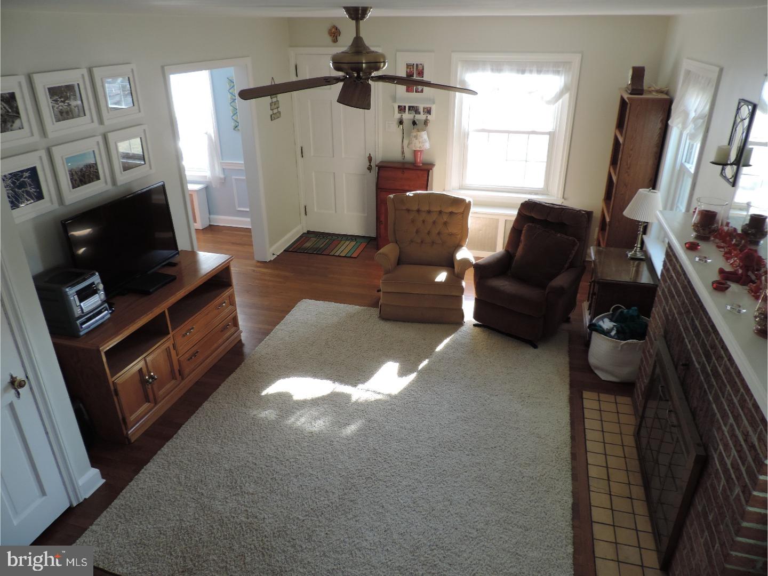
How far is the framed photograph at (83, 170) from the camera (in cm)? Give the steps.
Endpoints: (74, 141), (88, 197)
Real span ~ 36.3 cm
Span in the image = sqrt((88 - 74)**2 + (197 - 141)**2) = 58 px
Focal length ~ 530 px
Distance = focal length * real span / span in the image = 530 * 36.3 / 58 = 331.7 cm
